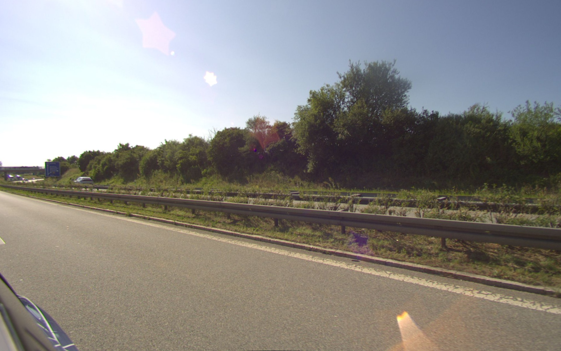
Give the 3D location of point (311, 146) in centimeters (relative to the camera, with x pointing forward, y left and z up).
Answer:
(2773, -333, 253)

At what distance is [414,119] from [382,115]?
3195 millimetres

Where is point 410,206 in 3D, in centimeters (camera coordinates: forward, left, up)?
(640, -294, -69)

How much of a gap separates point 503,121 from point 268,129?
23482 mm

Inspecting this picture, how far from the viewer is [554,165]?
681 inches

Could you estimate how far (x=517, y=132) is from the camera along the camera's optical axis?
731 inches

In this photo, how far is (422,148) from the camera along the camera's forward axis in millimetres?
21780

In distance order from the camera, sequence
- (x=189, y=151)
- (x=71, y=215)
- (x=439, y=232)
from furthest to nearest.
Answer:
(x=189, y=151) → (x=71, y=215) → (x=439, y=232)

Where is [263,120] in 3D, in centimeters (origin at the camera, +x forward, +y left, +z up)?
(3468, 156, 620)

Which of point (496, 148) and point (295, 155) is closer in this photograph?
point (496, 148)

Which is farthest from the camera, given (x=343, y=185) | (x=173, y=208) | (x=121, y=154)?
(x=121, y=154)

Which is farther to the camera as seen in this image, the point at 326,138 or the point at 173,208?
the point at 326,138

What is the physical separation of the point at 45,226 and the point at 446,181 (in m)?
22.2

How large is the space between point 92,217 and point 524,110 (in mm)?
26089

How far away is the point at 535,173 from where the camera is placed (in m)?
17.6

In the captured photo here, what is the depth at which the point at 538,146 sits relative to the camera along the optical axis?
1744cm

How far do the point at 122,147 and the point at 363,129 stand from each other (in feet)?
219

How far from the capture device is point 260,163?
116 ft

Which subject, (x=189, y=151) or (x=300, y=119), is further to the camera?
(x=189, y=151)

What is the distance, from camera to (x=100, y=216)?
487 inches

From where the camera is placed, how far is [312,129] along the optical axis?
25022 mm

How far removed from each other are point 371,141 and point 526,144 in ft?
32.0

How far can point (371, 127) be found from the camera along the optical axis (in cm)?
2321
